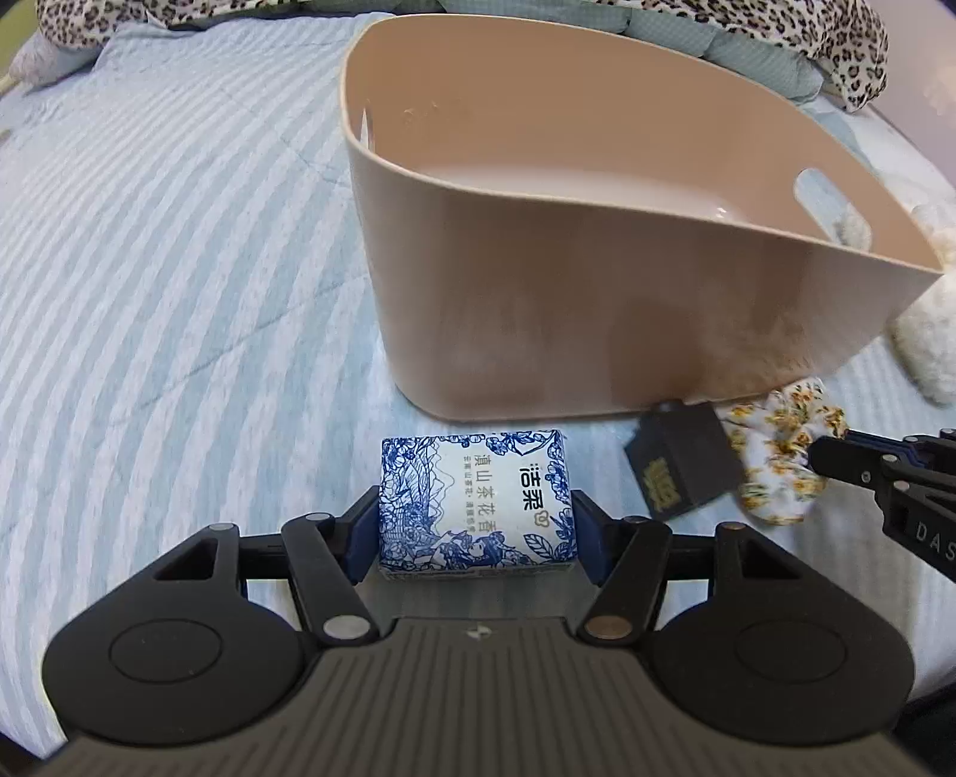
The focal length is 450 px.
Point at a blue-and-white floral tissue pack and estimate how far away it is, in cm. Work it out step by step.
Position in the image: (477, 505)
Edges: (471, 434), (478, 575)
Size in pixels = √((478 − 471)² + (575 − 434)²) = 141 px
Physical size ≈ 4.4 cm
Distance = focal length × physical size ÷ size in pixels = 450 × 4.4 ÷ 141 = 14.0 cm
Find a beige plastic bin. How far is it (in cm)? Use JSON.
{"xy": [628, 311], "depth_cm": 11.5}
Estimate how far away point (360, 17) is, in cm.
42.6
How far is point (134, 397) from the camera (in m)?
0.16
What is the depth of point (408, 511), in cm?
13.0
